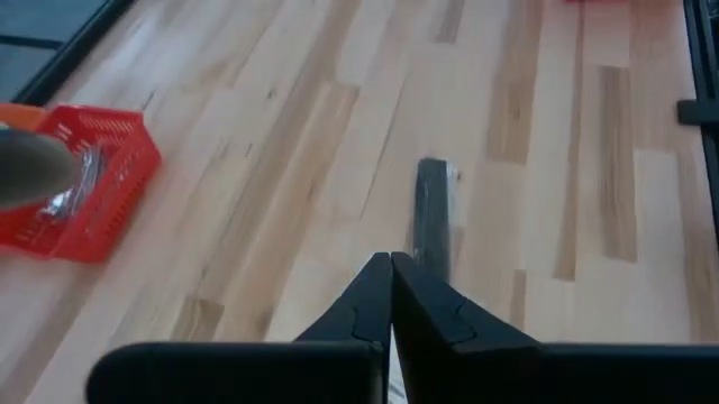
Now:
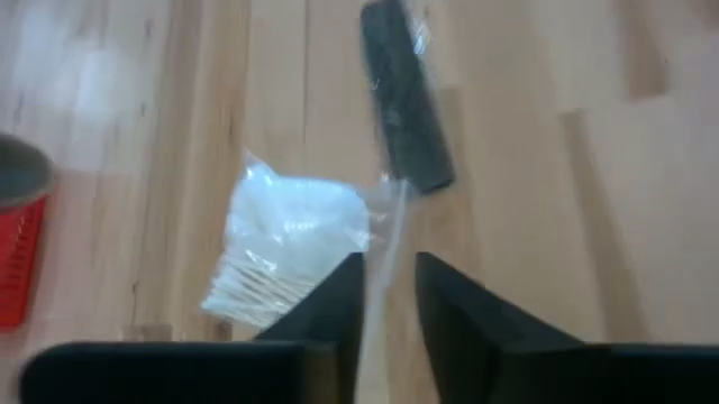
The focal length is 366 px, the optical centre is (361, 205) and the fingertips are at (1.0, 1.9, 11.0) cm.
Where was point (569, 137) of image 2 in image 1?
[514, 288]
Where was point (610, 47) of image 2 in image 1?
[553, 241]
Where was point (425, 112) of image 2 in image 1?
[441, 237]
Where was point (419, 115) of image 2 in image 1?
[437, 235]
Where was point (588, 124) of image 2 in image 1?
[527, 283]
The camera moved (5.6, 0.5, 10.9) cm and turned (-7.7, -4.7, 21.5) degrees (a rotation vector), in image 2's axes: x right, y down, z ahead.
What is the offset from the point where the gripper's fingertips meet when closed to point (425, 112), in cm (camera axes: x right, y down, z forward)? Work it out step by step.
Same point in image 1: (441, 237)
Lens distortion: small
Corrected for the turn = (441, 237) rotated by (7.7, 4.7, -21.5) degrees = (470, 151)
Shift in x = 470 - 425 = 45 px
Pixels from centre = 470 - 361 = 109 px
Depth = (focal length × move right - pixels from centre × move ahead) / shift = (366 × 5.6 - 109 × 10.9) / 45 = (2049.6 - 1188.1) / 45 = 861.5 / 45 = 19.1 cm
Right of the camera = (x - centre x) × depth / focal length = (425 - 361) × 19.1 / 366 = 3.3 cm
Down from the camera = (y - centre y) × depth / focal length = (112 - 205) × 19.1 / 366 = -4.9 cm
From the fingertips = (right, down, depth) - fingertips = (3.3, -4.9, 19.1) - (1.0, 1.9, 11.0) = (2.3, -6.8, 8.1) cm
Between the fingers? no
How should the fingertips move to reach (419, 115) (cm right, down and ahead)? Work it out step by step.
Same point in image 1: (437, 235)
Lens distortion: small
Corrected for the turn = (437, 235) rotated by (7.7, 4.7, -21.5) degrees = (465, 151)
Shift in x = 465 - 419 = 46 px
Pixels from centre = 465 - 361 = 104 px
Depth = (focal length × move right - pixels from centre × move ahead) / shift = (366 × 5.6 - 104 × 10.9) / 46 = (2049.6 - 1133.6) / 46 = 916 / 46 = 19.9 cm
Right of the camera = (x - centre x) × depth / focal length = (419 - 361) × 19.9 / 366 = 3.2 cm
Down from the camera = (y - centre y) × depth / focal length = (115 - 205) × 19.9 / 366 = -4.9 cm
From the fingertips = (right, down, depth) - fingertips = (3.2, -4.9, 19.9) - (1.0, 1.9, 11.0) = (2.2, -6.8, 8.9) cm
Between the fingers? no
